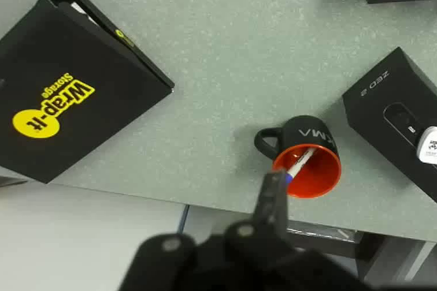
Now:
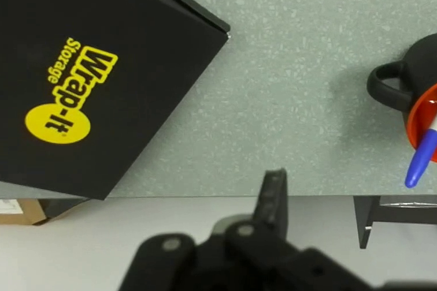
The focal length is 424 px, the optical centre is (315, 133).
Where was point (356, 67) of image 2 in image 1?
[252, 125]
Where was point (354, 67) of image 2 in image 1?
[251, 125]
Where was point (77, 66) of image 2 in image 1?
[65, 90]
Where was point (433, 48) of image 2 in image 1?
[299, 124]
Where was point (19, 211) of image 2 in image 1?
out of view
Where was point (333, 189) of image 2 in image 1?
[224, 204]
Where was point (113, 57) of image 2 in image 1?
[91, 89]
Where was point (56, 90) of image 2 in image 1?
[44, 102]
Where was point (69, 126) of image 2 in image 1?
[43, 126]
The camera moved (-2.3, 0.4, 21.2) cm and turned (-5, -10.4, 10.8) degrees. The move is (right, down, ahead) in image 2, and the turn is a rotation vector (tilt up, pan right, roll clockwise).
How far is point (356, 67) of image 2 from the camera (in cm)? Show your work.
In image 1: (252, 125)
Lens distortion: small
Corrected for the turn = (252, 125) rotated by (5, 10.4, -10.8) degrees = (325, 93)
Parallax in x = 325 - 356 = -31 px
Pixels from centre = 325 - 315 = 10 px
Depth = (focal length * move right - pixels from centre * move ahead) / parallax = (424 * (-2.3) - 10 * 21.2) / (-31) = (-975.2 - 212) / (-31) = -1187.2 / (-31) = 38.3 cm
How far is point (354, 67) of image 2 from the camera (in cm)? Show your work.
In image 1: (251, 125)
Lens distortion: small
Corrected for the turn = (251, 125) rotated by (5, 10.4, -10.8) degrees = (324, 93)
Parallax in x = 324 - 354 = -30 px
Pixels from centre = 324 - 315 = 9 px
Depth = (focal length * move right - pixels from centre * move ahead) / parallax = (424 * (-2.3) - 9 * 21.2) / (-30) = (-975.2 - 190.8) / (-30) = -1166 / (-30) = 38.9 cm
